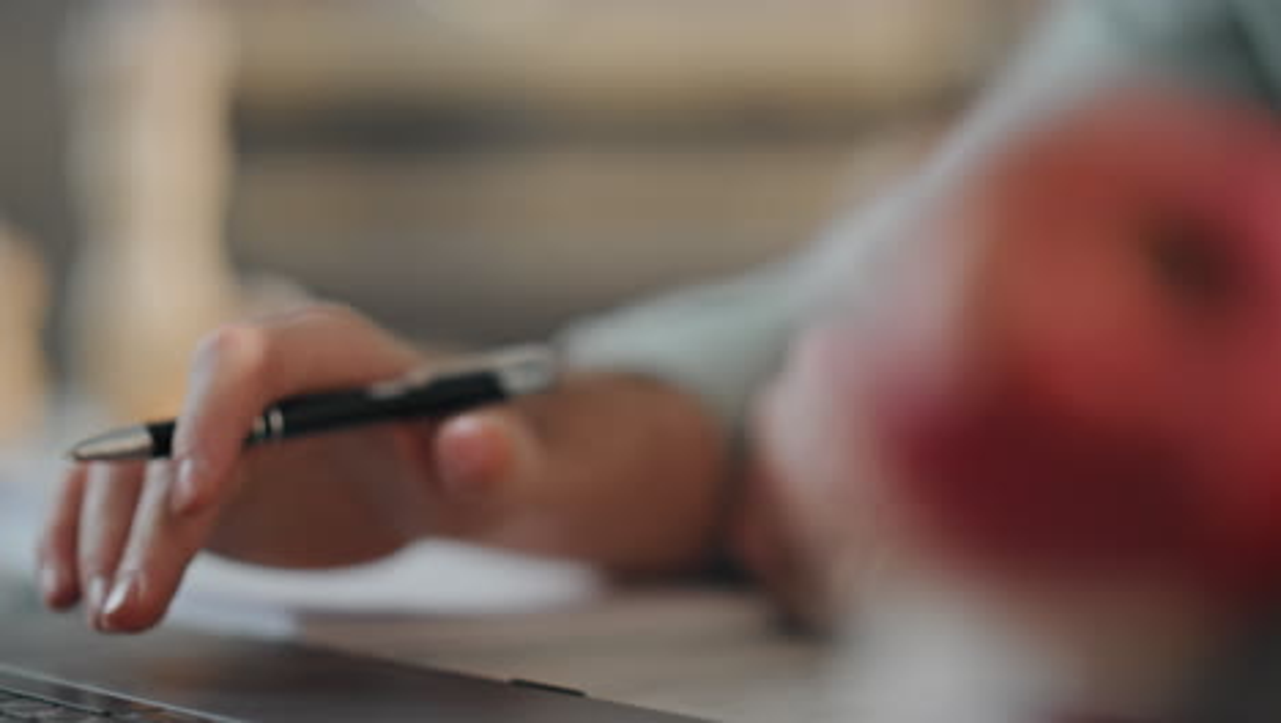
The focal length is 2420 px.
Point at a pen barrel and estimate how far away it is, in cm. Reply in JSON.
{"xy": [376, 406], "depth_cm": 61.9}
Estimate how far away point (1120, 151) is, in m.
0.570
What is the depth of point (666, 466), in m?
0.760
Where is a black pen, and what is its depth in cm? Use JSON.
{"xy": [359, 406], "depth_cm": 61.6}
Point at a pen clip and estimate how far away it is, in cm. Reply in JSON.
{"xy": [496, 362], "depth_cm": 66.2}
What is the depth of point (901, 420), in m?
0.616
